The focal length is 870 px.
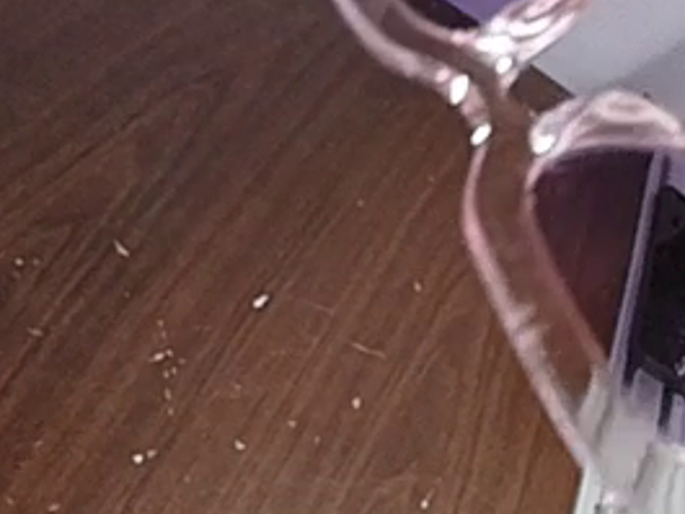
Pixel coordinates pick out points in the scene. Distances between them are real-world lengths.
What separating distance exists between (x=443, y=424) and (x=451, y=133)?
0.225 metres

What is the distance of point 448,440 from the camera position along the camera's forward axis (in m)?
0.404

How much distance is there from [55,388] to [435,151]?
29.6 centimetres

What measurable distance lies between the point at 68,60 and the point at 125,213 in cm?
10.3

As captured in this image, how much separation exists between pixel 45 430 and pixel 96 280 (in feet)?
0.252

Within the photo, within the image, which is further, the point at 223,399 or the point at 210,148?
the point at 210,148

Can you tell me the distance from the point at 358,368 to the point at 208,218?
0.103 meters

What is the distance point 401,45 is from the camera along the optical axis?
0.428 feet

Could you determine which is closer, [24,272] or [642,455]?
[642,455]

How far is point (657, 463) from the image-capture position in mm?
94

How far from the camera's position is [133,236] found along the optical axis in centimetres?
39.5

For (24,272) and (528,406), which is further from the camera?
(528,406)

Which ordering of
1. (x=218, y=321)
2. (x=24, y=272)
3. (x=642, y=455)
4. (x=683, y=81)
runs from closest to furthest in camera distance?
(x=642, y=455), (x=24, y=272), (x=218, y=321), (x=683, y=81)

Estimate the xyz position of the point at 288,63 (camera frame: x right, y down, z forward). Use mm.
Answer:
(-35, -119, 528)

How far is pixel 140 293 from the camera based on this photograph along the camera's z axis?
1.240ft

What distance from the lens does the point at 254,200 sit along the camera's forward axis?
445 mm

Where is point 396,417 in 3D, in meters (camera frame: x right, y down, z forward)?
(0.024, 0.074, 0.399)

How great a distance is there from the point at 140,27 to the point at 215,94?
63 mm

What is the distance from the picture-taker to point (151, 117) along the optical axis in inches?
17.55

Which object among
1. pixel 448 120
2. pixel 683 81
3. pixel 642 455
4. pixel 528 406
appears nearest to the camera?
pixel 642 455

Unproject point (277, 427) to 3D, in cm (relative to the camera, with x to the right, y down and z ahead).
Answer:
(-2.8, 7.3, 36.8)

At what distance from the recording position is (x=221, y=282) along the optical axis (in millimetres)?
402

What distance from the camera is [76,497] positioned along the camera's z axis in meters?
0.309
